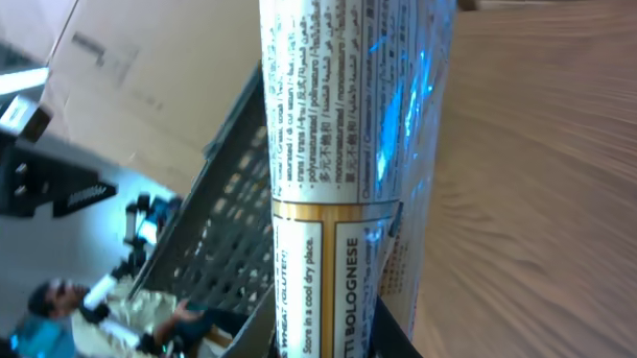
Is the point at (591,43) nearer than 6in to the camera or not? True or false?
false

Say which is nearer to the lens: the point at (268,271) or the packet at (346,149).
packet at (346,149)

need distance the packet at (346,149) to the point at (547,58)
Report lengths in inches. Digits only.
17.8

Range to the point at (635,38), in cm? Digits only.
31.2

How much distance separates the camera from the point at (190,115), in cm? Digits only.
97.0

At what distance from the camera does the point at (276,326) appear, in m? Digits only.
0.070

